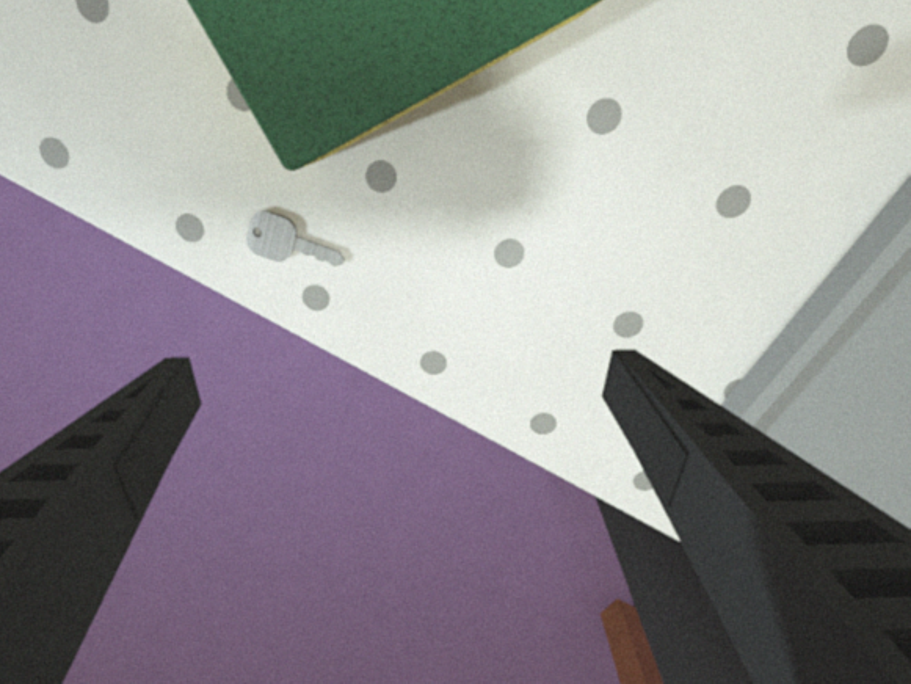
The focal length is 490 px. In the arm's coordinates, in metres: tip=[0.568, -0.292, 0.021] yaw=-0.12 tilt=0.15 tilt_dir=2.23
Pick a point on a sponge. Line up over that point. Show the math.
Sponge: at (375, 16)
Spot straight below the gripper: (425, 253)
Error right in the image ≈ -0.011 m
Error up in the image ≈ 0.077 m
Image right, in the arm's axes = (cos(yaw), sin(yaw)) = (cos(-0.12), sin(-0.12)) = (0.993, -0.120)
Image up, in the arm's axes = (-sin(yaw), cos(yaw)) = (0.120, 0.993)
Move = error right * image right + error up * image up = -0.011 * (0.993, -0.120) + 0.077 * (0.120, 0.993) = (-0.002, 0.078) m
Target = tip + move = (0.568, -0.292) + (-0.002, 0.078) = (0.566, -0.214) m
Distance to move = sqrt((-0.002)^2 + 0.078^2) = 0.078 m
Lined up before moving (within 0.02 m)? 0.078 >= 0.02, so no
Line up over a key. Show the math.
Key: at (284, 240)
Spot straight below the gripper: (425, 253)
Error right in the image ≈ -0.057 m
Error up in the image ≈ 0.005 m
Image right, in the arm's axes = (cos(yaw), sin(yaw)) = (cos(-0.12), sin(-0.12)) = (0.993, -0.120)
Image up, in the arm's axes = (-sin(yaw), cos(yaw)) = (0.120, 0.993)
Move = error right * image right + error up * image up = -0.057 * (0.993, -0.120) + 0.005 * (0.120, 0.993) = (-0.056, 0.012) m
Target = tip + move = (0.568, -0.292) + (-0.056, 0.012) = (0.512, -0.280) m
Distance to move = sqrt((-0.056)^2 + 0.012^2) = 0.057 m
Lined up before moving (within 0.02 m)? 0.057 >= 0.02, so no
